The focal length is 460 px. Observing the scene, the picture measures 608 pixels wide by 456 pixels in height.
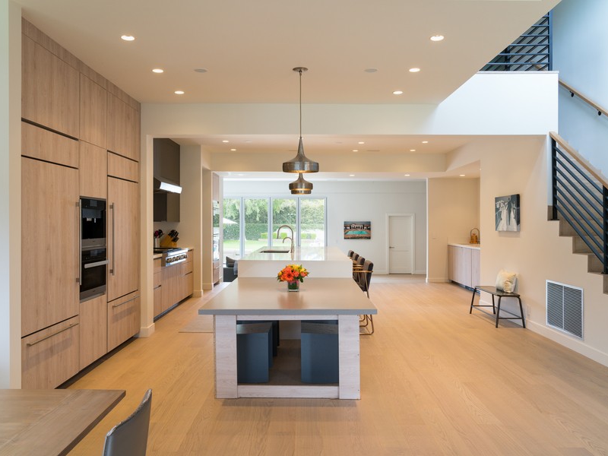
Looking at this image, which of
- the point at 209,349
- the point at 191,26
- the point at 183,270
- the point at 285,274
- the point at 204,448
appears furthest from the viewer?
the point at 183,270

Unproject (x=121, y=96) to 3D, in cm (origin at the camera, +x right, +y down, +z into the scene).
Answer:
(-193, -138, 485)

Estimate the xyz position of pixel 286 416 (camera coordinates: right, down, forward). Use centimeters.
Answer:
(-13, 133, 325)

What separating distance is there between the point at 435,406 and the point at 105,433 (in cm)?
231

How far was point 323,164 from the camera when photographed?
30.0ft

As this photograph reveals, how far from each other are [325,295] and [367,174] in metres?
6.47

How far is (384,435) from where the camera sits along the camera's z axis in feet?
9.66

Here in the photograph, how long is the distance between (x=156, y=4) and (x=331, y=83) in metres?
2.05

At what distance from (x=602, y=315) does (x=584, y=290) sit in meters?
0.35

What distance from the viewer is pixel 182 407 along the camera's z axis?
3.41 meters

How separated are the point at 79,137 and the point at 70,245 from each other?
93cm

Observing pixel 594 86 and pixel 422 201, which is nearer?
pixel 594 86

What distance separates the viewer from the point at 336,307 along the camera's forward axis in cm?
333

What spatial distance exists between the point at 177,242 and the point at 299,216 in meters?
5.37

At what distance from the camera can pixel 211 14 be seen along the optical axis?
3078 mm

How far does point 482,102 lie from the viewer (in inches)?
211

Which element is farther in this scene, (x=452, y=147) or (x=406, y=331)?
(x=452, y=147)

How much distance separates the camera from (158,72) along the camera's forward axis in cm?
427

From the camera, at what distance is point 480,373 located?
4197 mm

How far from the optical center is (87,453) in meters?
2.69

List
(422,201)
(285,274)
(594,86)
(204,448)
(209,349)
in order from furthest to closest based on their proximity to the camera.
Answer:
1. (422,201)
2. (594,86)
3. (209,349)
4. (285,274)
5. (204,448)

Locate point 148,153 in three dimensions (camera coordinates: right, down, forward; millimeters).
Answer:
(-1842, -878, 5455)

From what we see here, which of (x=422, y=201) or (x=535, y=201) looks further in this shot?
(x=422, y=201)
